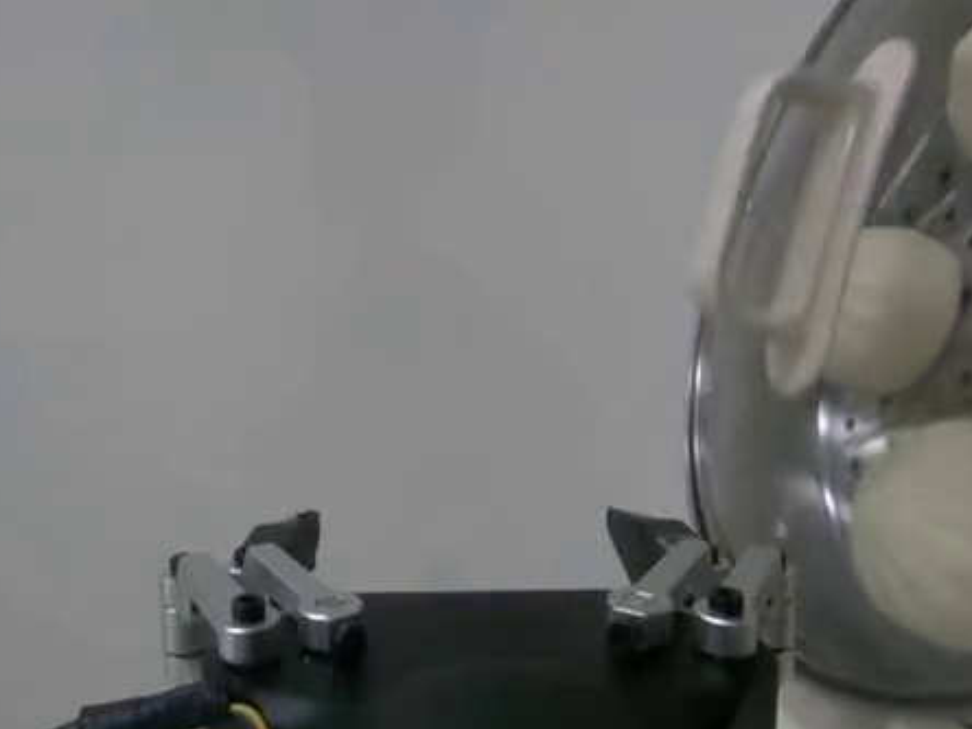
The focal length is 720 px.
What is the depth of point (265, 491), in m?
0.639
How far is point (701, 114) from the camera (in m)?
0.586
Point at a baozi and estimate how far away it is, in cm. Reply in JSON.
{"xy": [957, 537], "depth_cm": 23.1}
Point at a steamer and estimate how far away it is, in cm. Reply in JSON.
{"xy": [819, 519], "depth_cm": 33.8}
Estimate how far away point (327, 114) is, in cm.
58.9
